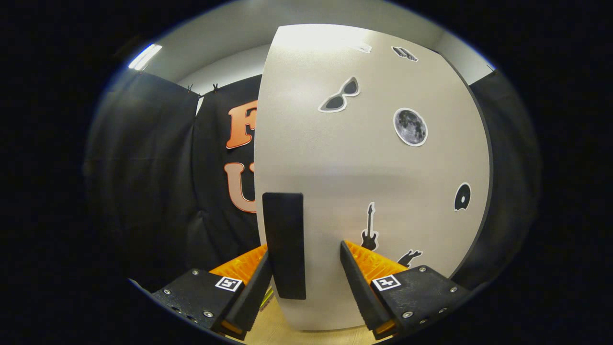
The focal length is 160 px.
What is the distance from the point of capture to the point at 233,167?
81.0 centimetres

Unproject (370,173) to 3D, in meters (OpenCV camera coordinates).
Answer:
(0.057, -0.006, 0.141)

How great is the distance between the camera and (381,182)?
0.14 meters

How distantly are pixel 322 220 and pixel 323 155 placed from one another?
0.226 feet

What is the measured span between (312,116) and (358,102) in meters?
0.05

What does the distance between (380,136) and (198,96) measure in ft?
4.14

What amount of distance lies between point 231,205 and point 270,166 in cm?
82.5

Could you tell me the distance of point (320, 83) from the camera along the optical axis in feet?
0.46

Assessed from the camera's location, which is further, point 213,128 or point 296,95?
point 213,128

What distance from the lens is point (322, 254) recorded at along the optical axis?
0.14m

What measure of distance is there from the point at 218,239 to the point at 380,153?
1075 mm

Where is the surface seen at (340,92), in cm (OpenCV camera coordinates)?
(3.2, -10.3, 13.9)

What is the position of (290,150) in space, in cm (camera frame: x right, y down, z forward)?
(-1.8, -3.1, 14.3)

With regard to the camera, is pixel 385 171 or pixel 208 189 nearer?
pixel 385 171

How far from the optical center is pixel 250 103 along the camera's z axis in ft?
2.54

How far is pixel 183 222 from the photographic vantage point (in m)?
0.70

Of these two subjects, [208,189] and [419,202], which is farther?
[208,189]

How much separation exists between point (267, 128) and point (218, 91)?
3.529ft

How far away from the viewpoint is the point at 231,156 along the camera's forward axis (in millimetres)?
810

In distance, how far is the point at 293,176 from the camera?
144 mm

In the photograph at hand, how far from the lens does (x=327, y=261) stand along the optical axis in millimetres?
145
